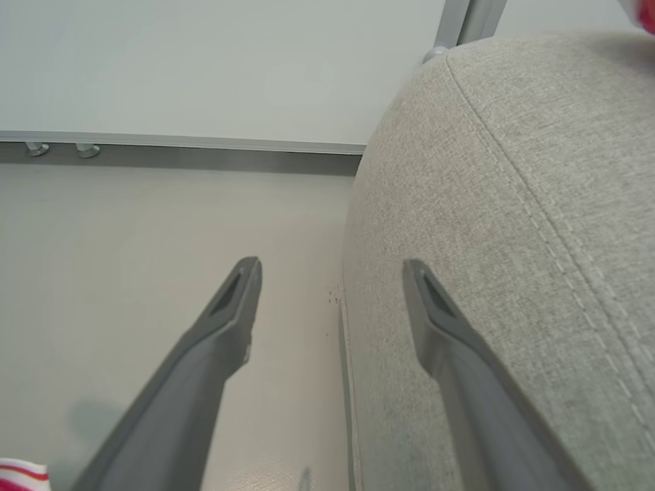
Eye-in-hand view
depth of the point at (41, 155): 67.5 centimeters
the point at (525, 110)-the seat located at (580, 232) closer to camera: the seat located at (580, 232)
